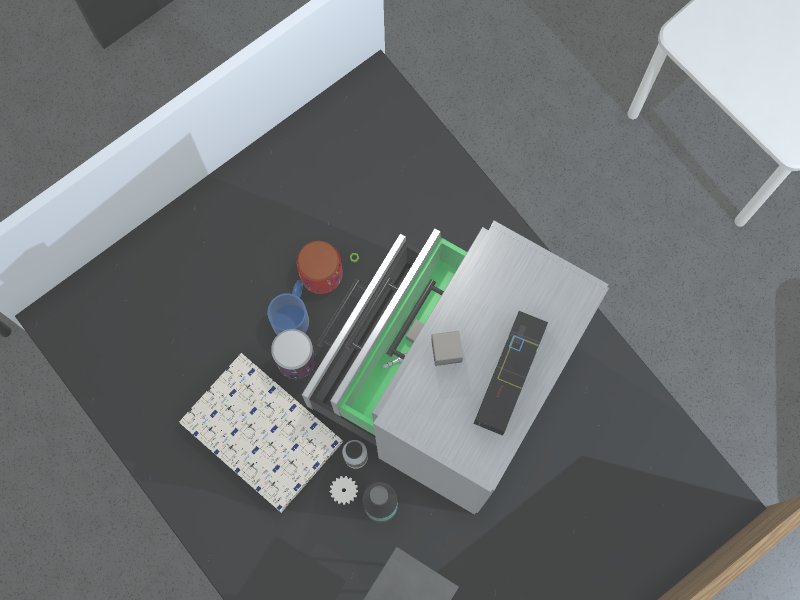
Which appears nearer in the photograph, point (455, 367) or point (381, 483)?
point (455, 367)

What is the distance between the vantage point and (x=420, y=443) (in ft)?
6.54

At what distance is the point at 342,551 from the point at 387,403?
50.7 cm

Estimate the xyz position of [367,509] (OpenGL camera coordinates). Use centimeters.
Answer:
(-5.6, -35.9, -228.1)

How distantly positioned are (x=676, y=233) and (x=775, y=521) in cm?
122.2

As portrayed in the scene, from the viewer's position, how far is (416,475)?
2.35 metres

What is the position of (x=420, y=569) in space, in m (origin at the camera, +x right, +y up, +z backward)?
(0.035, -0.459, -2.269)

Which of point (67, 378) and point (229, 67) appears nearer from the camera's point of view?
point (229, 67)

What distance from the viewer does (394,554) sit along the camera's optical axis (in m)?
2.27

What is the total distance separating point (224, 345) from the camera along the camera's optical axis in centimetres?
249.6

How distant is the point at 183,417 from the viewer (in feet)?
8.00

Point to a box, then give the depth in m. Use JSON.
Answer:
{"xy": [510, 373], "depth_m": 1.977}

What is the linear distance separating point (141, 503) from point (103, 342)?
76.1 cm

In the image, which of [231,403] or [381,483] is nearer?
[381,483]

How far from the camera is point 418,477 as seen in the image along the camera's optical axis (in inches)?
93.21

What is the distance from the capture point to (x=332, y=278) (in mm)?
2440

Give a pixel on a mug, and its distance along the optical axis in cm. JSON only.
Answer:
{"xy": [289, 311], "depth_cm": 250.6}

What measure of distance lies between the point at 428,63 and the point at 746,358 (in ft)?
3.55

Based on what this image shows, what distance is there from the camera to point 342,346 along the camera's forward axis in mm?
2371
